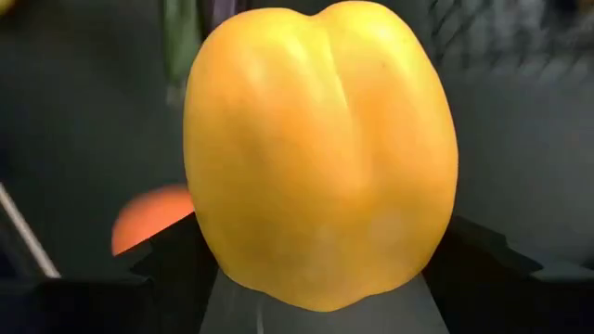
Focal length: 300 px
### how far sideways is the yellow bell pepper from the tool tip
left 0.5 centimetres

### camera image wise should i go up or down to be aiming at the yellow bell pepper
up

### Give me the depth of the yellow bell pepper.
6.6 centimetres

